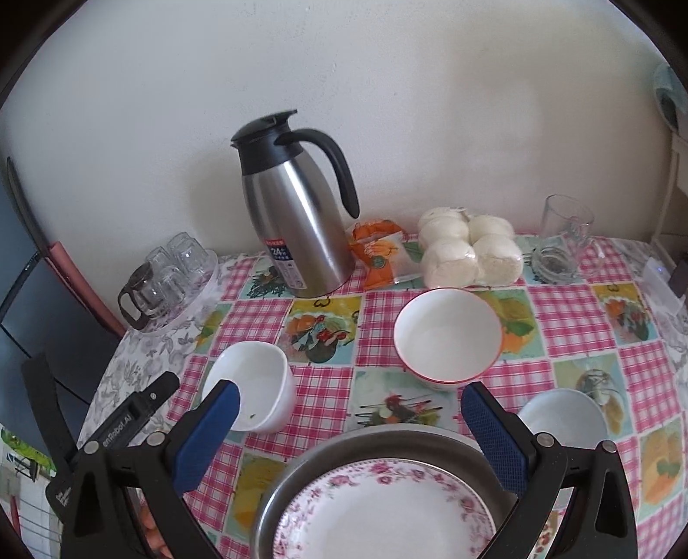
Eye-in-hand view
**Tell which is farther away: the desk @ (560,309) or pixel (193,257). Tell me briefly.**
For the desk @ (560,309) versus pixel (193,257), the deeper object is pixel (193,257).

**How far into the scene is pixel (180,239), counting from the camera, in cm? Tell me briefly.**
Measured from the camera, pixel (180,239) is 55.7 centimetres away.

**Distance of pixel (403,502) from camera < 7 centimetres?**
No

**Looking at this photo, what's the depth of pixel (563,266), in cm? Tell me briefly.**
The range from the camera to pixel (563,266) is 30.1 centimetres.

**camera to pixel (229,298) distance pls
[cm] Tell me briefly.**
The distance from the camera to pixel (229,298) is 48.4 centimetres.

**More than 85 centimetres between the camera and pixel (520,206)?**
No

